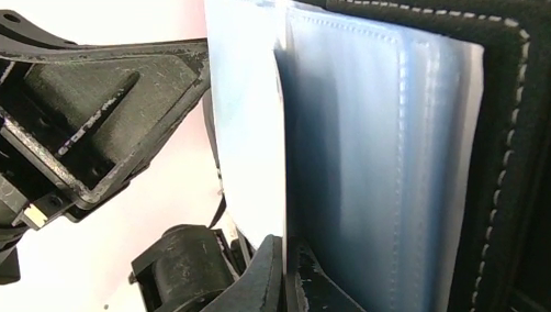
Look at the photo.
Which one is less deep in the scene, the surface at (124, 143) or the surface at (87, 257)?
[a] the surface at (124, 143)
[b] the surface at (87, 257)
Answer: a
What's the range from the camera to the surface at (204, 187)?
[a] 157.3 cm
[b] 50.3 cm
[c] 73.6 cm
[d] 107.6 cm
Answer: c
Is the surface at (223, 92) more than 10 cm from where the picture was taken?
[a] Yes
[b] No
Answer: a
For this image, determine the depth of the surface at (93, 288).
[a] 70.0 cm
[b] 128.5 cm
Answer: a
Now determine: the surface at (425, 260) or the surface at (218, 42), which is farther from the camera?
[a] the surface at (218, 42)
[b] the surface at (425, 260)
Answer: a
